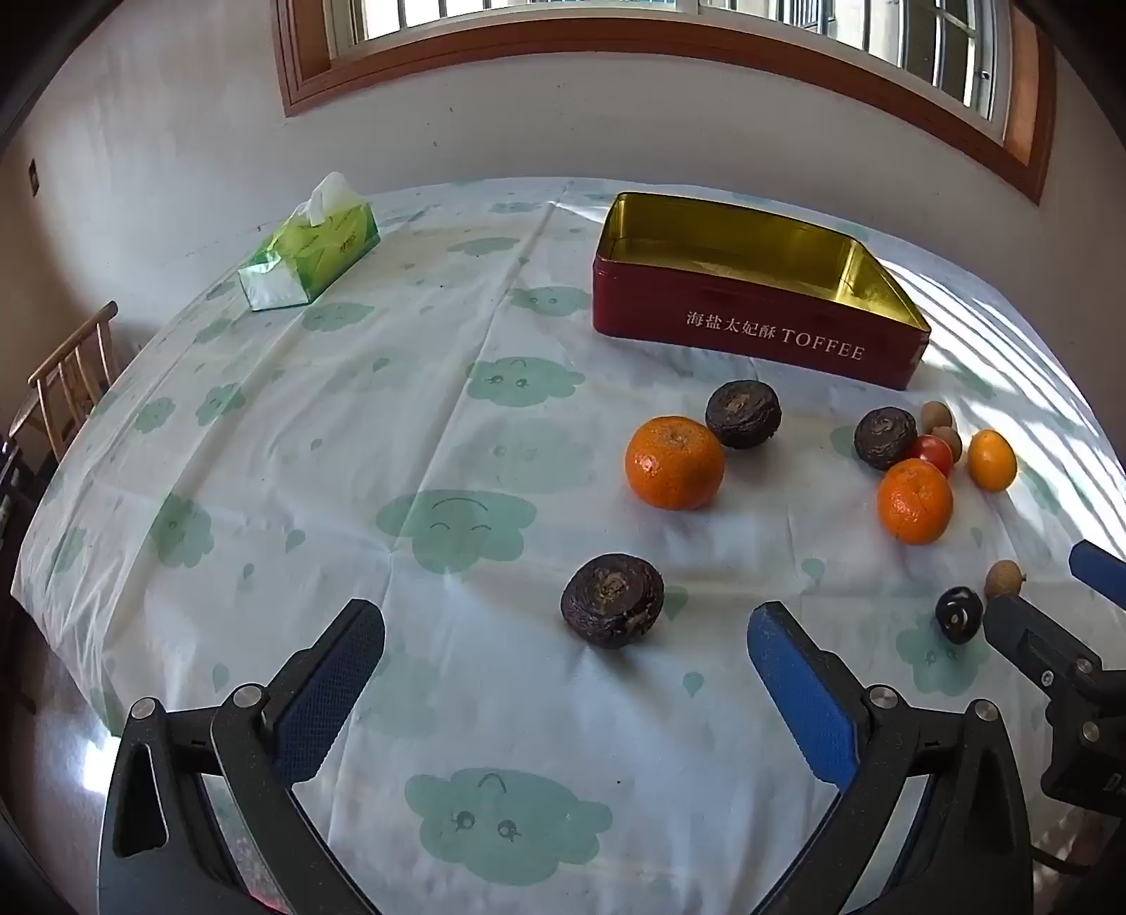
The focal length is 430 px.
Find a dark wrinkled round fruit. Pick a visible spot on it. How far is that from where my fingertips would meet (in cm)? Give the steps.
Where the fingertips would meet: pixel (564, 589), depth ≈ 13.1 cm
Dark wrinkled round fruit: pixel (611, 602), depth ≈ 13.9 cm
Ahead = object depth − fingertip depth = 13.9 − 13.1 = 0.8 cm
Right of the fingertips ≈ 1.6 cm
Down from the fingertips ≈ 0.7 cm
Total distance = √(ahead² + right² + down²) = √(0.8² + 1.6² + 0.7²) = 1.9 cm
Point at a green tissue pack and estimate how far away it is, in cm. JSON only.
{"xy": [330, 230], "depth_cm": 32.7}
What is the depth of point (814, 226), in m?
0.300
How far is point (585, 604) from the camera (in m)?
0.142
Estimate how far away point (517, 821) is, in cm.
11.0
